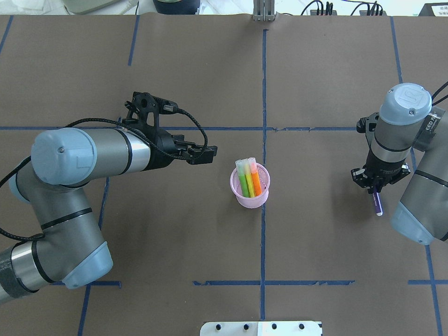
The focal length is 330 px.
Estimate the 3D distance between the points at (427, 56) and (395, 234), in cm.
56.1
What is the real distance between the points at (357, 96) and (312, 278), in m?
0.518
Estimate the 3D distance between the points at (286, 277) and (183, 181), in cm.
35.3
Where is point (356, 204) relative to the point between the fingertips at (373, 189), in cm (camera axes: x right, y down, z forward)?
-4.4, 3.9, -0.5
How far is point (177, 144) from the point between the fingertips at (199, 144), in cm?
9.4
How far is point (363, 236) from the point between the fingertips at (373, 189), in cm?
12.2
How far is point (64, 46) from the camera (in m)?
0.987
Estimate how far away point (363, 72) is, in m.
0.971
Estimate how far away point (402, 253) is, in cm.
78.6
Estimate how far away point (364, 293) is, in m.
0.752
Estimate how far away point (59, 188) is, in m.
0.489
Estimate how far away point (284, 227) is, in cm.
80.1
